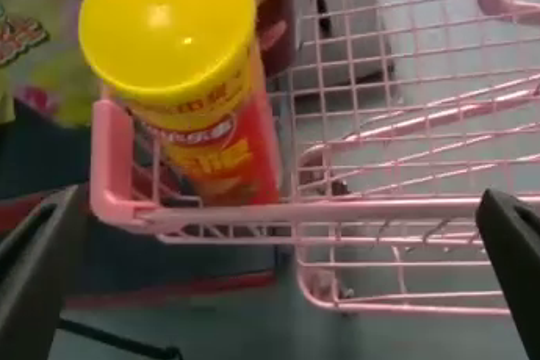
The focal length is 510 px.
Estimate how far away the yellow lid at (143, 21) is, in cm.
19.9
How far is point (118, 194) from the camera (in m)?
0.30
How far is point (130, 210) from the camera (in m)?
0.28
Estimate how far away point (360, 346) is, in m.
0.92
